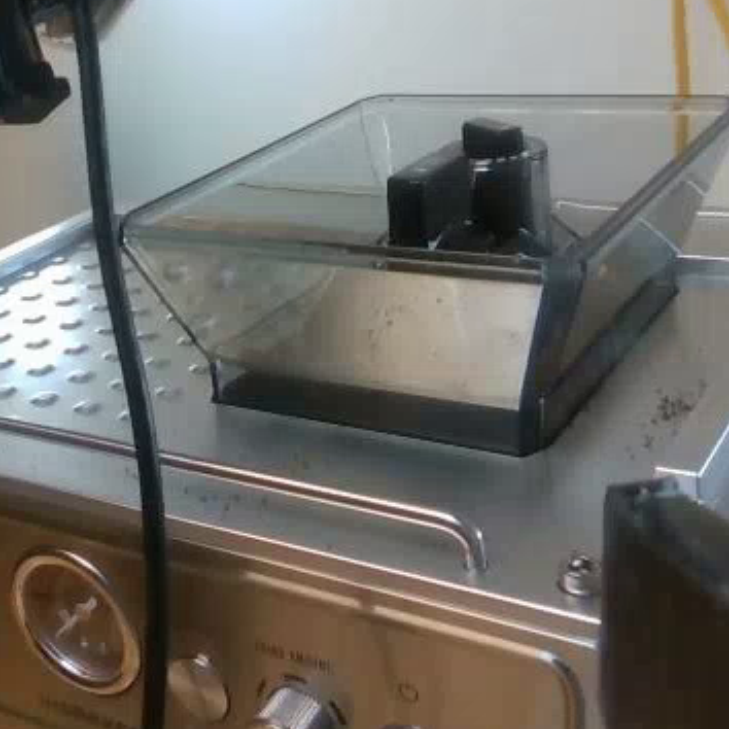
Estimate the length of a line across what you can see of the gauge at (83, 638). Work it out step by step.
Real size ~ 4.4 cm
Edges: (34, 554), (115, 692)
Size in pixels = sqrt((115 - 34)**2 + (692 - 554)**2) = 160 px
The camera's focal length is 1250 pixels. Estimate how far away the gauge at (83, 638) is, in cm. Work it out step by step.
Depth = focal length * real size / size in pixels = 1250 * 4.4 / 160 = 34.4 cm
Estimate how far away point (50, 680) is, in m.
0.361
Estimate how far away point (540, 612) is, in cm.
26.1
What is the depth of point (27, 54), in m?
0.347
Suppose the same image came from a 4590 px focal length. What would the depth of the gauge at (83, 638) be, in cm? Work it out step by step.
Depth = focal length * real size / size in pixels = 4590 * 4.4 / 160 = 126.2 cm
